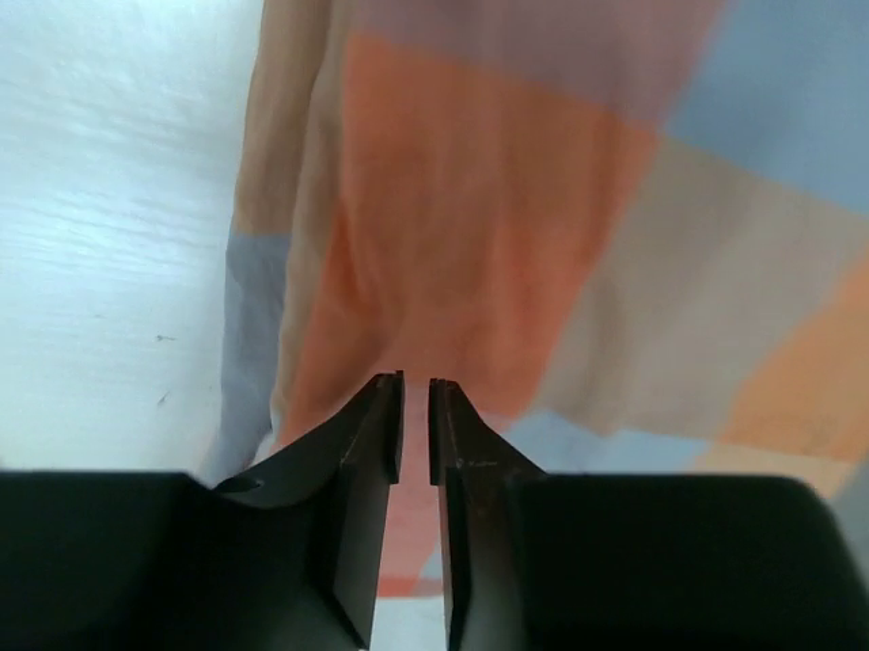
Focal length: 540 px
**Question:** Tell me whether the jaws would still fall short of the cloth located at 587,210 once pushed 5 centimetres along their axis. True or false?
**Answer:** False

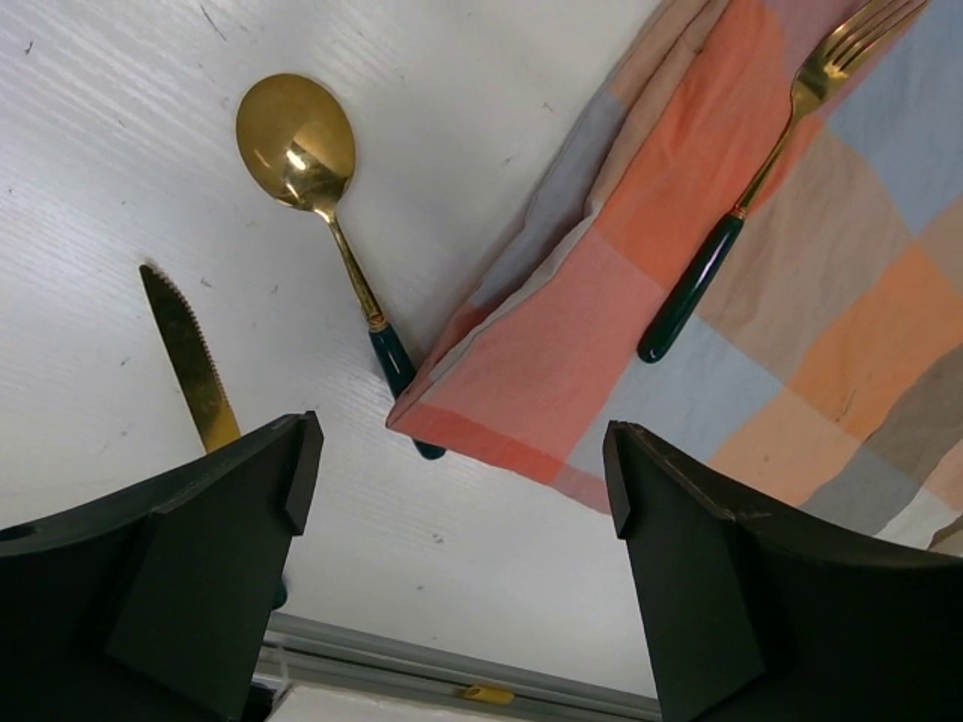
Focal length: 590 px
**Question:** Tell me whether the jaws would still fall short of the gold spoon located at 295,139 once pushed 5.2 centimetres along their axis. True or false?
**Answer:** True

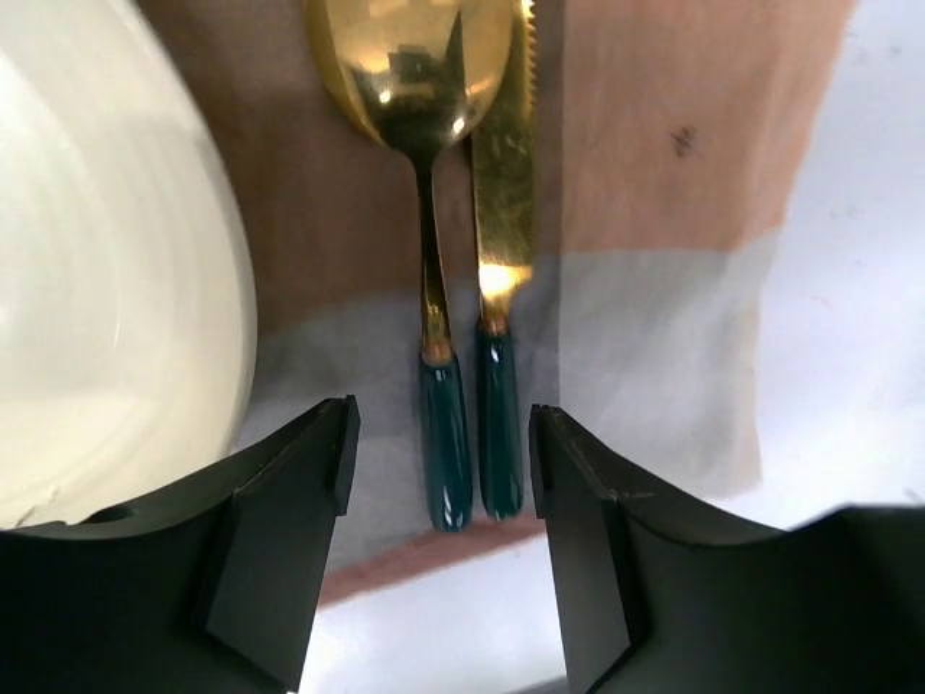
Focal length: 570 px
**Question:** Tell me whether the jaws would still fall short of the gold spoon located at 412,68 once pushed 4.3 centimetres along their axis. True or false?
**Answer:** False

